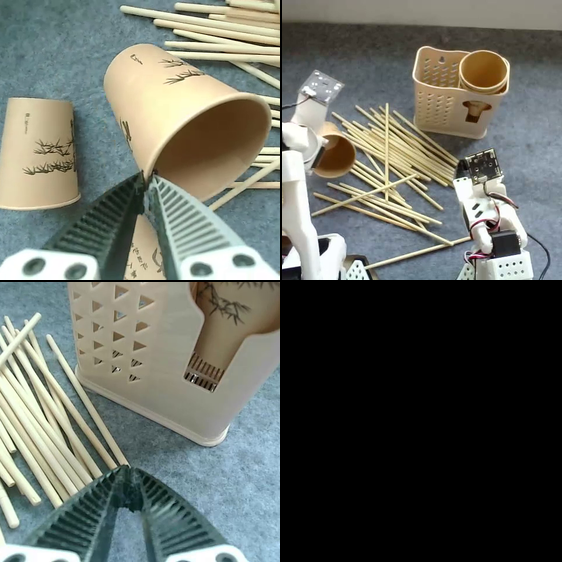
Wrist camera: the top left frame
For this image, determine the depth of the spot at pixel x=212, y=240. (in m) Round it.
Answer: Approximately 0.08 m
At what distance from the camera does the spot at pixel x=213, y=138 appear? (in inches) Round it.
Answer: Approximately 7 in
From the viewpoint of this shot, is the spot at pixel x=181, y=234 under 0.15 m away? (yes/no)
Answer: Yes
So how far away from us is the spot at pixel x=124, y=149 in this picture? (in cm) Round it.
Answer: Approximately 25 cm
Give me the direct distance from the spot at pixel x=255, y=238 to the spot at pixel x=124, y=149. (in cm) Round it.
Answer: Approximately 14 cm
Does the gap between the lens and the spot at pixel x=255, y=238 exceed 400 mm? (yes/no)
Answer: No
